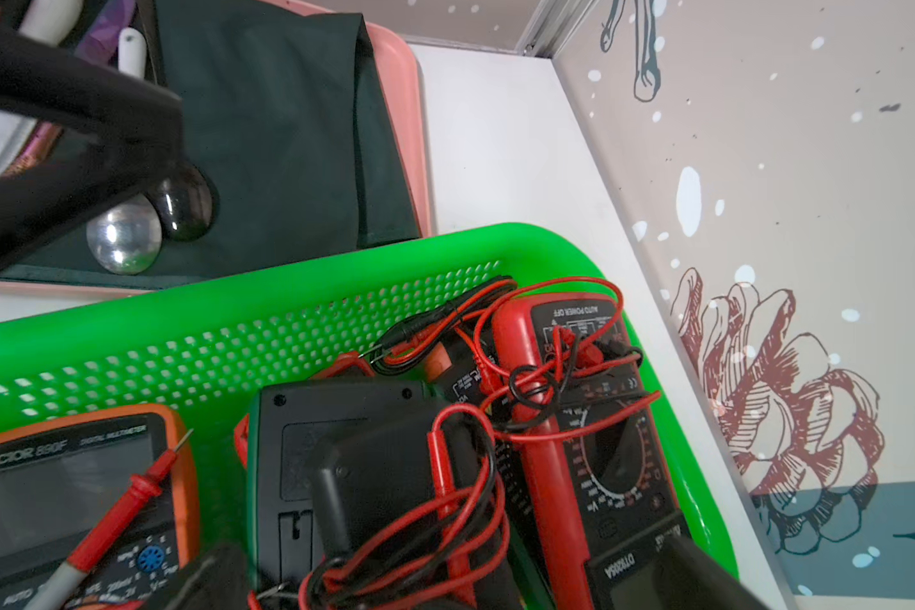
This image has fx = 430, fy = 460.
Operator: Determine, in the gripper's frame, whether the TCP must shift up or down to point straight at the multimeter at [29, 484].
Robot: Down.
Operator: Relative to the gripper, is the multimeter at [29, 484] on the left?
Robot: Yes.
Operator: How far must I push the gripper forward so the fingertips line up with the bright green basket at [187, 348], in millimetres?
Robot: 104 mm.
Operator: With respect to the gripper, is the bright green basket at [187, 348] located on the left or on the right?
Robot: Left.
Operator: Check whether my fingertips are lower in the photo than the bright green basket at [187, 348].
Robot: Yes.
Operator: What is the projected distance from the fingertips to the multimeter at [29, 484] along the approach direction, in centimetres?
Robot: 5.9 cm.
